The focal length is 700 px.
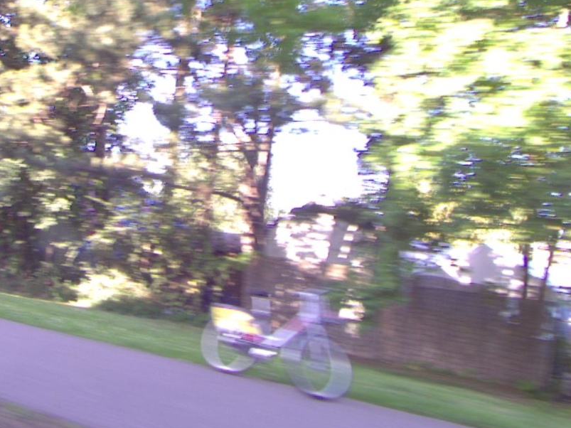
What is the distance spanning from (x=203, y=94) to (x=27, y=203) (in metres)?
8.01

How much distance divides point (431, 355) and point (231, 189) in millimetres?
6037

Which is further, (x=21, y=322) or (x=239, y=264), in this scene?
(x=239, y=264)

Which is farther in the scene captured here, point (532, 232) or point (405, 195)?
point (405, 195)

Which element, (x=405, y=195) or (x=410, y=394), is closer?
(x=410, y=394)

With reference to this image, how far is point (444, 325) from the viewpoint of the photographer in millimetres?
14702

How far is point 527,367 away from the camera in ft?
46.4

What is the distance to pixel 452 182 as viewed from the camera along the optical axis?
9925 millimetres

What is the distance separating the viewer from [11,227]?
18.9 meters

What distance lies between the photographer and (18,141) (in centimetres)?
1377

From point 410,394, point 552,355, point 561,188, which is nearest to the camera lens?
point 410,394

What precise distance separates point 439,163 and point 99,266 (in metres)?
9.21

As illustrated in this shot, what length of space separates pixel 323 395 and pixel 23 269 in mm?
13289

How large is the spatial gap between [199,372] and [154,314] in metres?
8.91

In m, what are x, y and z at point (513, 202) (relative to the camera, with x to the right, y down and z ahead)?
(3.21, -0.13, 11.11)

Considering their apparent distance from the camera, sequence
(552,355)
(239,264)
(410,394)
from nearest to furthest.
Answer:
(410,394), (552,355), (239,264)

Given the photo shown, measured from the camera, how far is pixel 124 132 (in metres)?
17.5

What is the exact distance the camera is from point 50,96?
14.7 metres

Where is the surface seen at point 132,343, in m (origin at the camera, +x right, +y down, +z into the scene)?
(-1.87, 1.54, 8.43)

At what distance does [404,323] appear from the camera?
49.0 ft

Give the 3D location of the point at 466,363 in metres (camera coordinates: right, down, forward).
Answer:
(3.39, 2.81, 14.50)

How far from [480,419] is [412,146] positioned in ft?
23.3

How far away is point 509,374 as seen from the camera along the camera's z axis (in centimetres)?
1426
